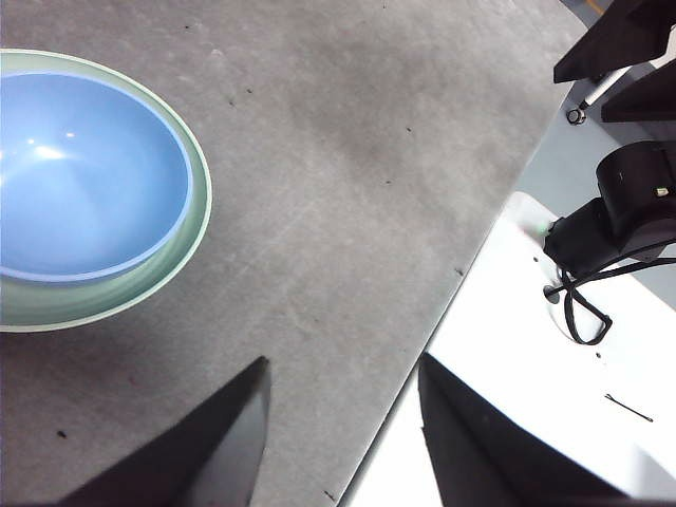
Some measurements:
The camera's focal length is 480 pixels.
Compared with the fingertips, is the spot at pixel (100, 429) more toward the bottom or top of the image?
bottom
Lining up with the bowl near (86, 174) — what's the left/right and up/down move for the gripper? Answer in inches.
left: 6.8, up: 0.4
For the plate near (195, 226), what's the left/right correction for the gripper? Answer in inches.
left: 3.8
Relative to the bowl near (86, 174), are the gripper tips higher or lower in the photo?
lower
